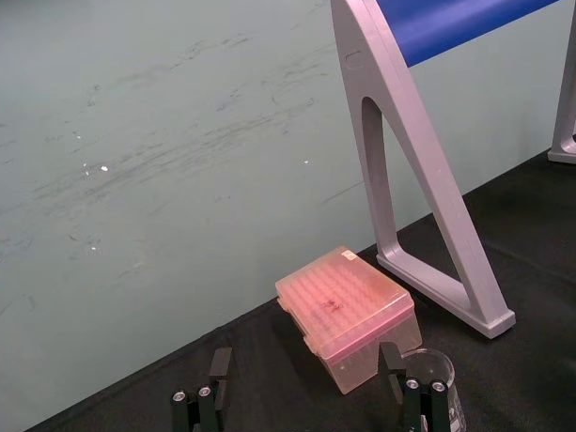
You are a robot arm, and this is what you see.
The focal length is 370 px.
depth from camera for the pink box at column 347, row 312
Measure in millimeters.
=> That's 276 millimeters.
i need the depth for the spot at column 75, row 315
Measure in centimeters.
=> 67.1 centimeters.
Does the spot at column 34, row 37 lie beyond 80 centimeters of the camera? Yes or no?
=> no
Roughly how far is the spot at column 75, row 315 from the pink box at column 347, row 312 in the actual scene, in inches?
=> 23.2 inches
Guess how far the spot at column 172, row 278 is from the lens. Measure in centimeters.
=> The camera is 69.8 centimeters from the spot at column 172, row 278.
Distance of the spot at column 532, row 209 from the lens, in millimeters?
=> The camera is 366 millimeters from the spot at column 532, row 209.
